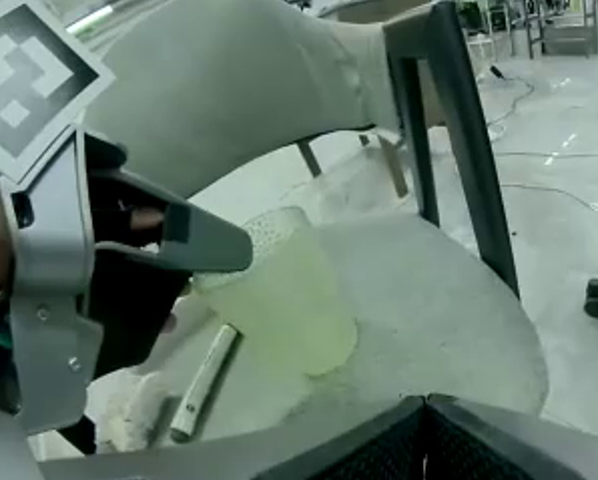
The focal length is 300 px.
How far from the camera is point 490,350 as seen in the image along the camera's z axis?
15.2 cm

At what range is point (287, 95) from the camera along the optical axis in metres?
0.407

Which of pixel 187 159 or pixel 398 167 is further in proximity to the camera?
pixel 398 167

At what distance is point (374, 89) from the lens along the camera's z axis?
0.302 m

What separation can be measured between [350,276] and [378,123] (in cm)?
18.1

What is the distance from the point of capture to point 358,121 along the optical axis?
365 mm

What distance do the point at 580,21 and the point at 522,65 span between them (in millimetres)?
928

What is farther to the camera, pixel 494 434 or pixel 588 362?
pixel 588 362

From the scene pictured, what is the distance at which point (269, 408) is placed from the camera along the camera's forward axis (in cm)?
21.0

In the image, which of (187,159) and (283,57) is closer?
(283,57)

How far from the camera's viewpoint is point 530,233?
0.705 m

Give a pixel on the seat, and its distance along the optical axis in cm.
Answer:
[430, 304], 20.6 cm

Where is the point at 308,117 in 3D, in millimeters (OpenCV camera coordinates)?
(5, -165, 413)

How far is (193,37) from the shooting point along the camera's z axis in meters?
0.410

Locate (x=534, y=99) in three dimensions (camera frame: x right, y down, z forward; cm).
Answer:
(141.1, -95.3, 143.0)

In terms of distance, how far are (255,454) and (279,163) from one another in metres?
2.450

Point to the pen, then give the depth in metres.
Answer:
(201, 382), 0.253 metres

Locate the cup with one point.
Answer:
[285, 302]

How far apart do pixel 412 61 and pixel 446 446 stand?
276 mm

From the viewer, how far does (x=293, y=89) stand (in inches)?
15.71
